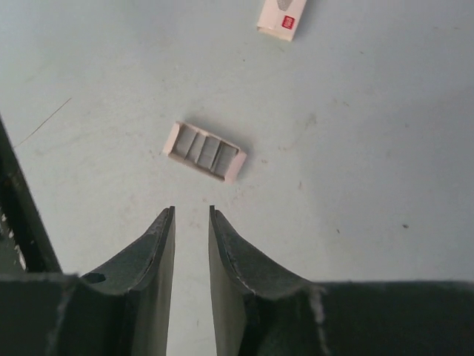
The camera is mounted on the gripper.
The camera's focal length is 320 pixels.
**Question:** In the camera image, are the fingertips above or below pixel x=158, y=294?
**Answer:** In the camera image, the fingertips are above pixel x=158, y=294.

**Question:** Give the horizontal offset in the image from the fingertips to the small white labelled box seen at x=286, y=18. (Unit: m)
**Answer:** Around 0.07 m to the right.

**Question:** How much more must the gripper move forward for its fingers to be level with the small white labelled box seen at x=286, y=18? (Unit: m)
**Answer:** About 0.16 m, forward only.

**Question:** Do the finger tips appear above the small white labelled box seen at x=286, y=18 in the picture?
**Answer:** No.

